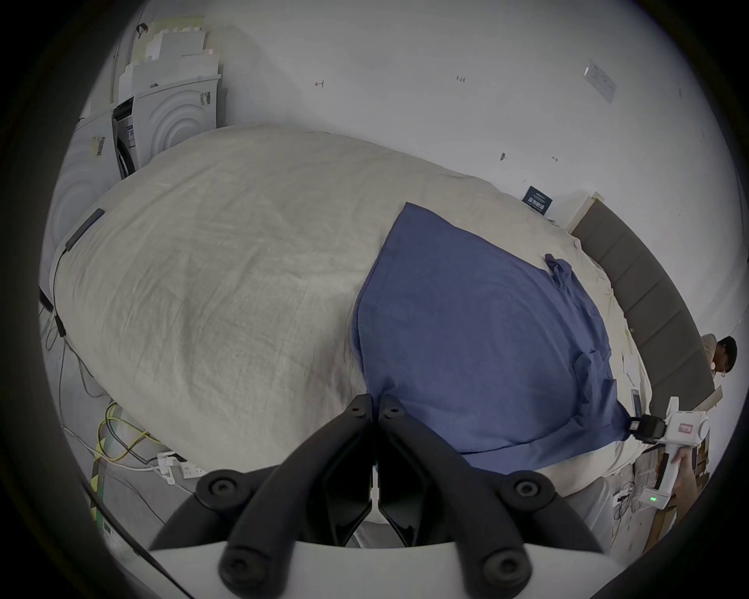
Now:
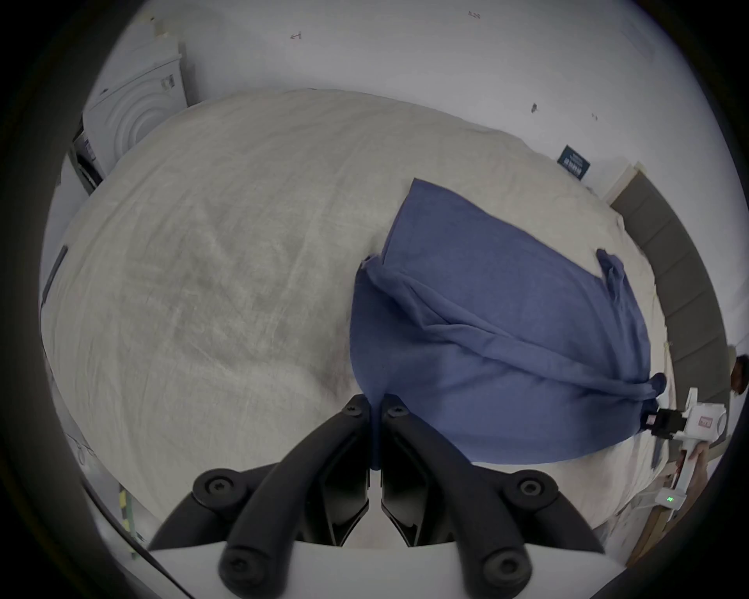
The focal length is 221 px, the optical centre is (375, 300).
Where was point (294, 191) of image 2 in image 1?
[332, 201]
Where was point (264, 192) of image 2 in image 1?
[311, 199]
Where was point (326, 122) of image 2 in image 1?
[344, 162]
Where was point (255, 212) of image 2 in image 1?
[308, 208]
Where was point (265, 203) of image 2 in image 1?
[313, 204]
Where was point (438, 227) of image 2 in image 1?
[421, 229]
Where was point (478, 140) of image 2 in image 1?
[453, 183]
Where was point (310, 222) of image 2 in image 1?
[344, 218]
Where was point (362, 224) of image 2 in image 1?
[376, 223]
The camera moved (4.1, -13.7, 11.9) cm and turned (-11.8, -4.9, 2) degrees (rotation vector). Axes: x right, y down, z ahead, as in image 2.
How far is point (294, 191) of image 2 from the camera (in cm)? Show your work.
Same point in image 1: (332, 201)
Lens distortion: too large to triangulate
Estimated depth ≈ 24.8 cm
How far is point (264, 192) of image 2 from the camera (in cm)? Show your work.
Same point in image 1: (311, 199)
Lens distortion: too large to triangulate
Estimated depth ≈ 24.3 cm
